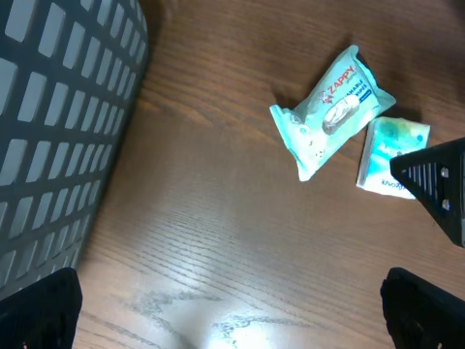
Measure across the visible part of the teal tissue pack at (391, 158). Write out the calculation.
Actual size ≈ 7.6 cm
Edge pixels: (383, 194), (401, 119)
Size in the image = sqrt((401 - 383)^2 + (194 - 119)^2) = 77 px
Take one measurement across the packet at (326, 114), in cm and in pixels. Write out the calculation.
Actual size ≈ 10.5 cm
Edge pixels: (286, 146), (374, 78)
Size in the image = sqrt((374 - 286)^2 + (146 - 78)^2) = 111 px
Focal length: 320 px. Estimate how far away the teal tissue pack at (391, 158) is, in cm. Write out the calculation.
Distance from the camera = focal length * actual size / size in the image = 320 * 7.6 / 77 = 31.6 cm
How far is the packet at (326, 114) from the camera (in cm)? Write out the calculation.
Distance from the camera = focal length * actual size / size in the image = 320 * 10.5 / 111 = 30.3 cm
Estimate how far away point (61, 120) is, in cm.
20.5
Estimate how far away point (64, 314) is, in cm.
9.0
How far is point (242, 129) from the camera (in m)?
0.34
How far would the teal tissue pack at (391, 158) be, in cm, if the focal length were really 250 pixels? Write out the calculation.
Distance from the camera = focal length * actual size / size in the image = 250 * 7.6 / 77 = 24.7 cm
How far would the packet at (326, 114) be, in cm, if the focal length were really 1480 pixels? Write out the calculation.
Distance from the camera = focal length * actual size / size in the image = 1480 * 10.5 / 111 = 140.0 cm
